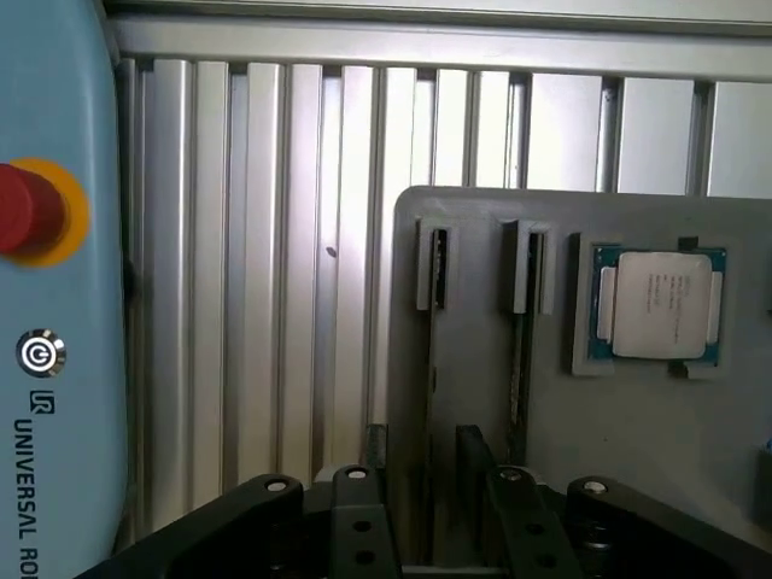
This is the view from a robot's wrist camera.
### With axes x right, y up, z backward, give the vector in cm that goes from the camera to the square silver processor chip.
(11.0, 0.2, -18.6)

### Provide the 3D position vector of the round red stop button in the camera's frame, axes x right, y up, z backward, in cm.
(-11.0, 2.6, -14.7)

